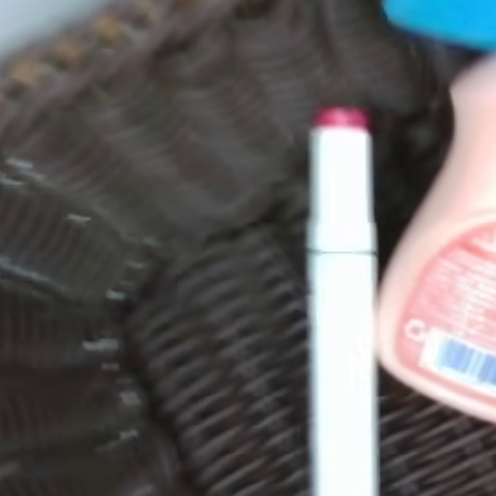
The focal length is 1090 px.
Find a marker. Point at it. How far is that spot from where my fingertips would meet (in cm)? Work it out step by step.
Where the fingertips would meet: at (333, 467), depth ≈ 12.4 cm
Marker: at (343, 339), depth ≈ 28.5 cm
Ahead = object depth − fingertip depth = 28.5 − 12.4 = 16.1 cm
Right of the fingertips ≈ 0.7 cm
Down from the fingertips ≈ 0.6 cm
Straight-line distance = √(ahead² + right² + down²) = √(16.1² + 0.7² + 0.6²) = 16.1 cm
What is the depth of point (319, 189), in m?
0.285
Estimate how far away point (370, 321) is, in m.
0.285
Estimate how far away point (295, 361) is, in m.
0.315
